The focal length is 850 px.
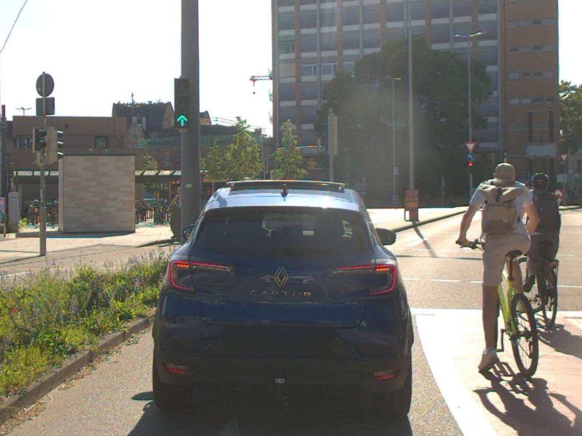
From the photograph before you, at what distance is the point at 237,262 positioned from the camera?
17.7 feet

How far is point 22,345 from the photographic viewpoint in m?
7.31

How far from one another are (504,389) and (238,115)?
46.0 meters

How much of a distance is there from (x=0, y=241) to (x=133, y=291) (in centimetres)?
1615

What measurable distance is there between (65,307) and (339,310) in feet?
16.0

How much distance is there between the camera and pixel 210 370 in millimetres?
5312

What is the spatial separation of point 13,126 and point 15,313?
62541 mm

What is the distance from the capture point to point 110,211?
32.0 m

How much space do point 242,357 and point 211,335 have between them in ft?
0.78

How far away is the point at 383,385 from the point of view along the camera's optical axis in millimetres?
5285

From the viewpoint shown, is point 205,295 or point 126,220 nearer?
point 205,295

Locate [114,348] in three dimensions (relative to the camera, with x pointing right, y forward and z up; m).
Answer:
(-1.67, 7.99, -1.18)

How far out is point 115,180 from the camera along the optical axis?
105 ft

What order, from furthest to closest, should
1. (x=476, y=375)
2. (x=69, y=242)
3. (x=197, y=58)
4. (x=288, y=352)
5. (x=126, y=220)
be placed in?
(x=126, y=220) > (x=69, y=242) > (x=197, y=58) > (x=476, y=375) > (x=288, y=352)

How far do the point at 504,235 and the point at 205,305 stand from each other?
10.7ft

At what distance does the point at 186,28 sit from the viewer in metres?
14.2

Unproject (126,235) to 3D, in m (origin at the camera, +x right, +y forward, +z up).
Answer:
(-6.02, 30.92, -0.60)

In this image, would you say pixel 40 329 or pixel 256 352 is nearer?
pixel 256 352

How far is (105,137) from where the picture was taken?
69.2 m

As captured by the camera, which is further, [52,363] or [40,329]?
[40,329]

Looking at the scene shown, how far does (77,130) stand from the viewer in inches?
2690

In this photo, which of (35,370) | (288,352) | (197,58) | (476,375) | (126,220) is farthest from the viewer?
(126,220)

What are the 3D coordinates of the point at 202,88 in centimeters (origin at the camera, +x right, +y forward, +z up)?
(-151, 1449, 213)
